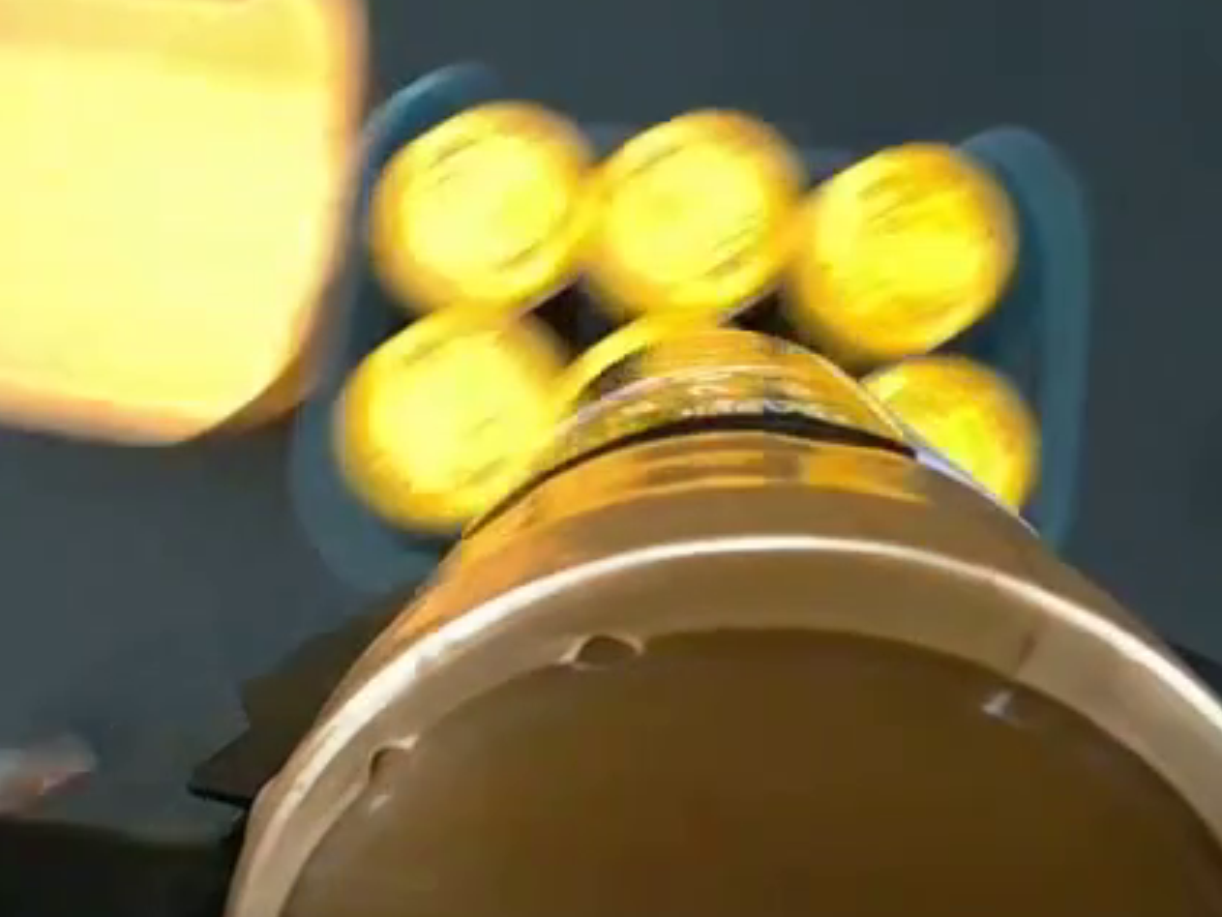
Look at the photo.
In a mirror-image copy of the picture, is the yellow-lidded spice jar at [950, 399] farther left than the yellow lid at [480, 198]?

yes

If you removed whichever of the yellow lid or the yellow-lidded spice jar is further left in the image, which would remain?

the yellow-lidded spice jar

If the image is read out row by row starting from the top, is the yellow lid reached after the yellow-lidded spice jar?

no

